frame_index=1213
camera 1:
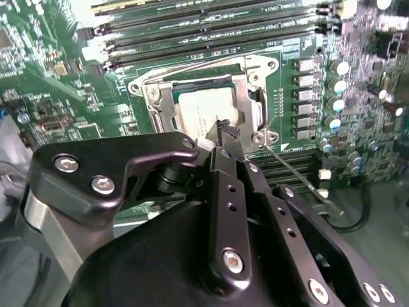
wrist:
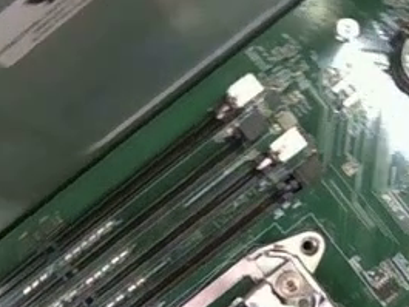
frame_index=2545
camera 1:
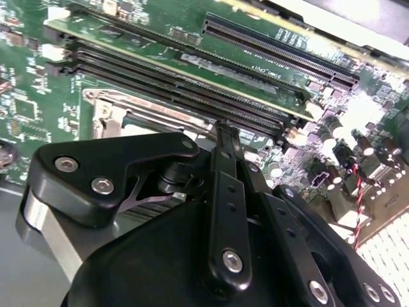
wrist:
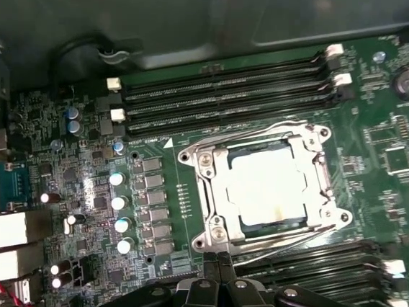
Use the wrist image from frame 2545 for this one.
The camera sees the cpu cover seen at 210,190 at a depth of 17.9cm.
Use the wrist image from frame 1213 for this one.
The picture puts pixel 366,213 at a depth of 19.4cm.
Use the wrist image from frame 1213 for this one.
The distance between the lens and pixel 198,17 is 15.2cm.
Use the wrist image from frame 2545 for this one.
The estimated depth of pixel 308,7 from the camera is 16.1cm.
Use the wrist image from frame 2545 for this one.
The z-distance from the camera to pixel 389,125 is 19.6cm.
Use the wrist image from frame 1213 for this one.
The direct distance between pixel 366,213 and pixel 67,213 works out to 9.6cm.
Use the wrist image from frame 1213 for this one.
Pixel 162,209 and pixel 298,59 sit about 6.5cm from each other.
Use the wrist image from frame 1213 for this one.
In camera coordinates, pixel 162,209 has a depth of 19.3cm.
